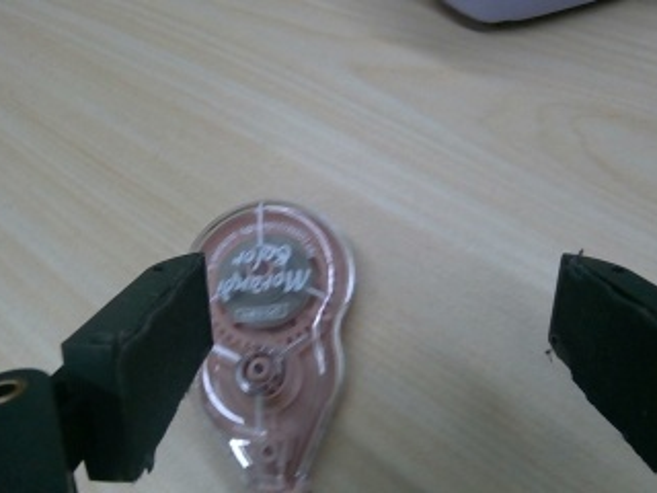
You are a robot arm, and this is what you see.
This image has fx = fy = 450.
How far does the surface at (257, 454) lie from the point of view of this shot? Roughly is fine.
5 inches.
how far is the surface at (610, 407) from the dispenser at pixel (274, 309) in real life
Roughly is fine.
3 inches.
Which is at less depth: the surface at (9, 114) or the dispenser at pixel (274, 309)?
The dispenser at pixel (274, 309).
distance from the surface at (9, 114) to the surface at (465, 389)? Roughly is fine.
9 inches.
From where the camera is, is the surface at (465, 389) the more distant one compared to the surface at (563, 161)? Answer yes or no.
No.
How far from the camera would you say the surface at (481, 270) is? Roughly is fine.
5 inches.
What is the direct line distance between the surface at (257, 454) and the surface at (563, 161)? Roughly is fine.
5 inches.
